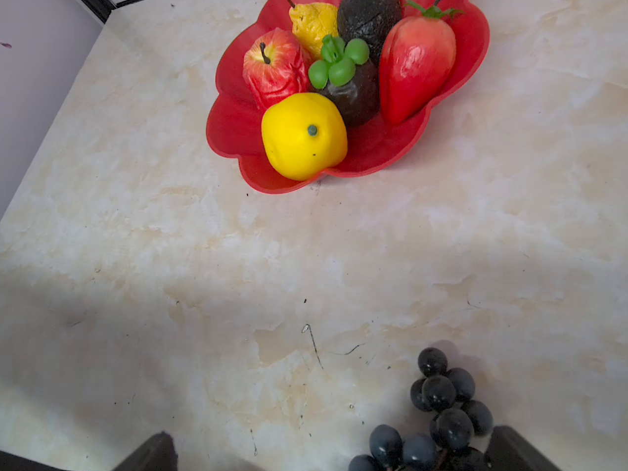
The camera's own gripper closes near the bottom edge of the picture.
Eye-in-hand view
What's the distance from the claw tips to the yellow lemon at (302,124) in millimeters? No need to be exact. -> 198 mm
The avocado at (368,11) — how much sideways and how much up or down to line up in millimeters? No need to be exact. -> 28 mm right, 138 mm up
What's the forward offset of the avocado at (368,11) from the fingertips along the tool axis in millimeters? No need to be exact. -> 279 mm
